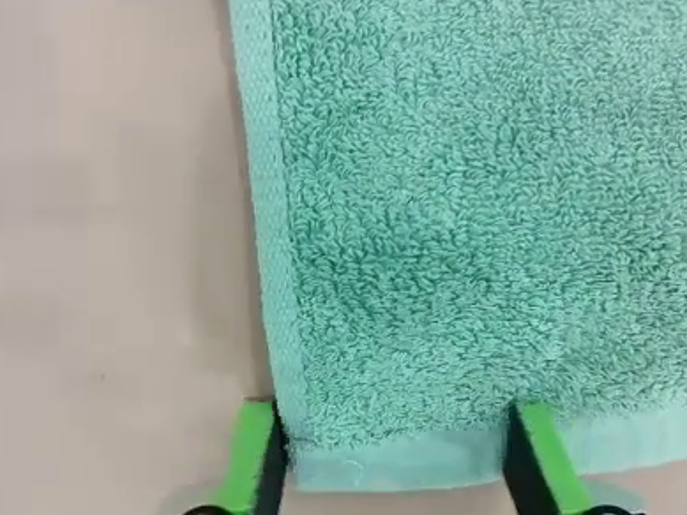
### From where this photo was taken, how far away is point (x=271, y=429) (cm)? Tell me briefly.
The camera is separated from point (x=271, y=429) by 13.7 cm.

### Distance, point (x=368, y=357) to point (x=15, y=397) (cm)? Tell me briefly.
The straight-line distance between point (x=368, y=357) and point (x=15, y=397) is 9.5 cm.

### Is point (x=357, y=358) nearer than 10 cm to the camera or not?
No

### Checking: how far is point (x=166, y=113) from my camera right now (cm)? Tell me briefly.
The image puts point (x=166, y=113) at a depth of 12.7 cm.

